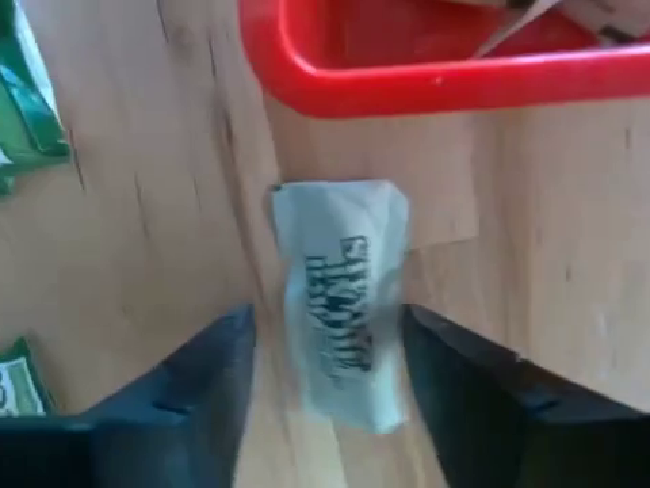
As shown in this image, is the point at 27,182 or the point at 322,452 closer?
the point at 27,182

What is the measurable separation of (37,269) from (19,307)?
1.1cm

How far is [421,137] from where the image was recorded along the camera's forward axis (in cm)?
10.0

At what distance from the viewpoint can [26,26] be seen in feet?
0.287

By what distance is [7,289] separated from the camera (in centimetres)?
9.7

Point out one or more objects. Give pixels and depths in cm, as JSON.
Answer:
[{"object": "white sachet", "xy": [341, 301], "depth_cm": 10.5}]

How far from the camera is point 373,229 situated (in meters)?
0.101

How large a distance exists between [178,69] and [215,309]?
0.179 feet

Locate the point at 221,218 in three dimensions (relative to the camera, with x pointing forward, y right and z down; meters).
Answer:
(0.099, -0.024, -0.006)

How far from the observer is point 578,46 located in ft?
0.320

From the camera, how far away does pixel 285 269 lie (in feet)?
0.338

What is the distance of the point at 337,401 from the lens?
0.363ft

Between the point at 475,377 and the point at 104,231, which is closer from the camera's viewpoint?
the point at 475,377

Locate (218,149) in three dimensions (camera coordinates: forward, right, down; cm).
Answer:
(9.6, -2.4, -2.1)

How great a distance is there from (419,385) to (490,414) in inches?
1.09

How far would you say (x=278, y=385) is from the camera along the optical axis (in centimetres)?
10.9

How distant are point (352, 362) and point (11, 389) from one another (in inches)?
3.23
